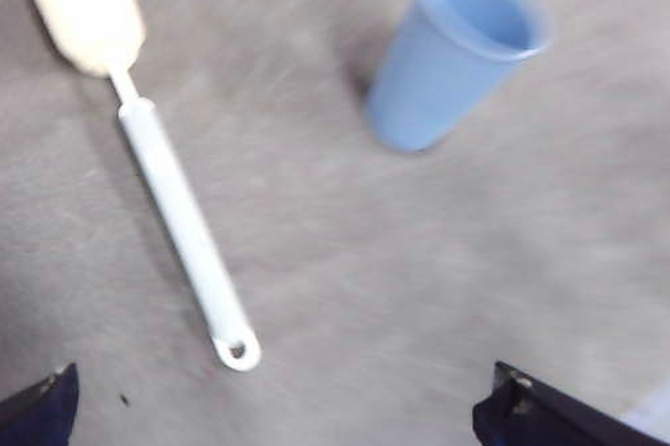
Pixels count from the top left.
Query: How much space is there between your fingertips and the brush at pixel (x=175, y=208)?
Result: Approximately 215 mm.
